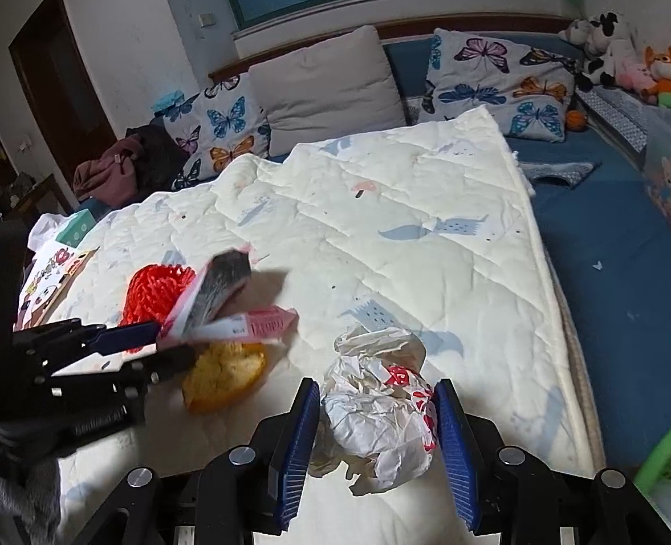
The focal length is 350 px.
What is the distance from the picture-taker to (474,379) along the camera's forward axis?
7.25 inches

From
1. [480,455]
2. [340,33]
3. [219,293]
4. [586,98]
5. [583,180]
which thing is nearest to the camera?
[480,455]

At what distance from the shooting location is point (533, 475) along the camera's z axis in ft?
0.189

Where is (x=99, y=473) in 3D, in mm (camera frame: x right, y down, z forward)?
(-199, 154, 202)

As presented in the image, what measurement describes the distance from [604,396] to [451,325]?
407 mm

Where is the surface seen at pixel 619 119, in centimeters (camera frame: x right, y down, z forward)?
(90.8, -53.8, 79.2)

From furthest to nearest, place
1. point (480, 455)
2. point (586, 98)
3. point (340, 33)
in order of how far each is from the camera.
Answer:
point (340, 33) → point (586, 98) → point (480, 455)

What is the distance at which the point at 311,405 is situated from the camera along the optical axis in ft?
0.332

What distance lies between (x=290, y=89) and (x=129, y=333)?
4.584ft

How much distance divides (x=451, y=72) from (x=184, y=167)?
128.2 centimetres

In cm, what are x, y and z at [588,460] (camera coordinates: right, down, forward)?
(12.8, 9.6, 12.6)

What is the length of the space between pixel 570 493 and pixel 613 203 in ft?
3.045

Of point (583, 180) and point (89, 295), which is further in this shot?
point (583, 180)

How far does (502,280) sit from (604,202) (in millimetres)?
748

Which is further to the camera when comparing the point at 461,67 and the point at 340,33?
the point at 340,33

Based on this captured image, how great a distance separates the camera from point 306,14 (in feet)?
5.759

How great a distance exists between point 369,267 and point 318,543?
0.668ft

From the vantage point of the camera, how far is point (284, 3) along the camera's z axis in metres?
1.839

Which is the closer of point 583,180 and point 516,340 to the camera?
point 516,340

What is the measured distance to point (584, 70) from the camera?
0.964 metres

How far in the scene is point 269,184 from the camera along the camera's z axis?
1.500 ft

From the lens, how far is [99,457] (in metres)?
0.214

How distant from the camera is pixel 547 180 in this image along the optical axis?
812 millimetres
